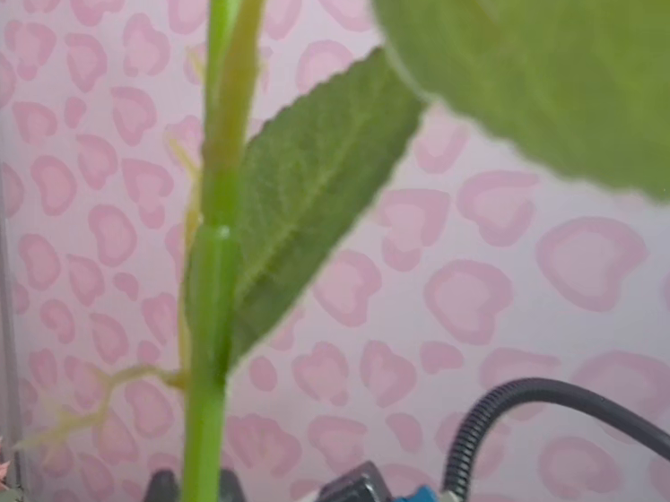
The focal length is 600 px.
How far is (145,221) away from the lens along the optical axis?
658 millimetres

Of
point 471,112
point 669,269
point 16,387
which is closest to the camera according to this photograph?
point 471,112

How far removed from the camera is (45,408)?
793 millimetres

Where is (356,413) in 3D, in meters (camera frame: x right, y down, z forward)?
(0.012, 0.148, 0.652)

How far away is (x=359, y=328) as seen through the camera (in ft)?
2.04

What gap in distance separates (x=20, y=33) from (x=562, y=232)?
1.937 feet

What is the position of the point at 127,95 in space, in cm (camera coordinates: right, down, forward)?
(-22.6, -15.8, 61.5)

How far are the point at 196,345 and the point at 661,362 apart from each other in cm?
54.1

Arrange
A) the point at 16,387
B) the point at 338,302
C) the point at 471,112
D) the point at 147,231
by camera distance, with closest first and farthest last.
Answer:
the point at 471,112 < the point at 338,302 < the point at 147,231 < the point at 16,387

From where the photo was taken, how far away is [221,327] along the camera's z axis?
0.260ft

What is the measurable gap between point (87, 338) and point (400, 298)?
396 millimetres

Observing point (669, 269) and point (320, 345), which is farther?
point (320, 345)

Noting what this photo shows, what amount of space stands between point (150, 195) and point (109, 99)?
0.366ft

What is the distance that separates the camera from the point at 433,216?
0.57 m

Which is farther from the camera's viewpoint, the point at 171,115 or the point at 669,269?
the point at 171,115

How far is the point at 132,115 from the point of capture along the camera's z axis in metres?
0.62

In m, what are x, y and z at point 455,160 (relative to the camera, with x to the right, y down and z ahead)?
(0.096, -0.075, 0.548)

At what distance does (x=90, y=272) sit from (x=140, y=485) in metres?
0.27

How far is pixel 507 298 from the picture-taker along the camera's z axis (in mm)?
572

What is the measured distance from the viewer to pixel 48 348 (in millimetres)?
758

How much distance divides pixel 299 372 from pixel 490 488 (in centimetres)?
19.3

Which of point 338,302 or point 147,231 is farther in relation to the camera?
point 147,231

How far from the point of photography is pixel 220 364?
80 millimetres
